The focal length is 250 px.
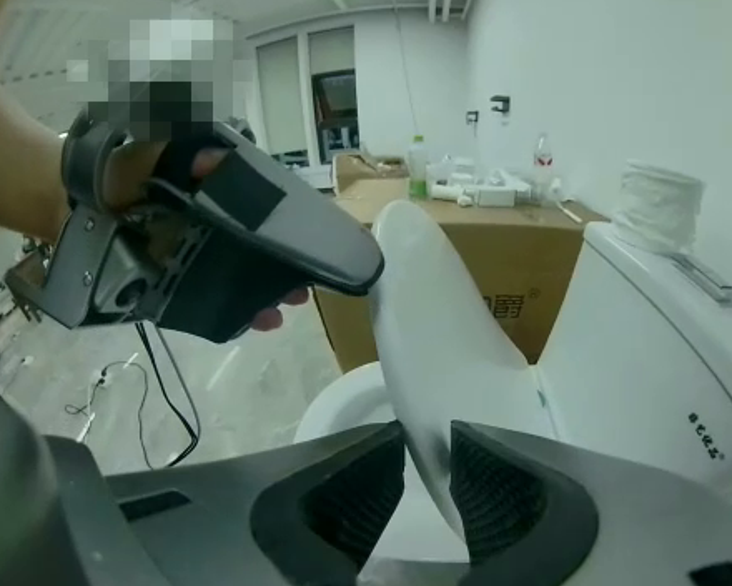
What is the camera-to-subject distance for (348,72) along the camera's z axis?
3130mm

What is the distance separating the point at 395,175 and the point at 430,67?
179.1cm

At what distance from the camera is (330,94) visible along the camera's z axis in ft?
11.120

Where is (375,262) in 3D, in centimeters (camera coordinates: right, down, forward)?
(0.4, -1.3, 10.9)

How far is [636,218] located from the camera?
0.577ft

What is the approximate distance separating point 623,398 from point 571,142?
2.901ft

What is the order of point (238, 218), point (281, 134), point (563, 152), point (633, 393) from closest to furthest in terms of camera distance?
point (238, 218)
point (633, 393)
point (563, 152)
point (281, 134)

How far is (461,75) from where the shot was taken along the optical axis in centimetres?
259.3

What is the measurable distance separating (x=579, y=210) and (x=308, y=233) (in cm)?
79.1

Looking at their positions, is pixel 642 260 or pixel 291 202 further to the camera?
pixel 642 260

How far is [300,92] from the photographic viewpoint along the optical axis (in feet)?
11.247

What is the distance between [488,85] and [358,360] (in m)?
2.374

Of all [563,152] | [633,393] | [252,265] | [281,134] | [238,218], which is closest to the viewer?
[238,218]

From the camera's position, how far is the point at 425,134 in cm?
317.3

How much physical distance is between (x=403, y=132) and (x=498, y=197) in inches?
131.49

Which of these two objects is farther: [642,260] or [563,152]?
[563,152]

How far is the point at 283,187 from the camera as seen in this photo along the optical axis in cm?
9.4

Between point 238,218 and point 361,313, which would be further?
point 361,313

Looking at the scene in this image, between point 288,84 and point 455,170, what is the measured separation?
11.311 ft

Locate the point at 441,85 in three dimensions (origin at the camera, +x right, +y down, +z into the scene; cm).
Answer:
(87.4, -285.6, 275.8)

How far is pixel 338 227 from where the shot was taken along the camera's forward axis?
0.102m

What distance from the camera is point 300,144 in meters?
3.881

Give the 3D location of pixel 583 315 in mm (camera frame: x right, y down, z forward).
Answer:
(309, 32, 272)
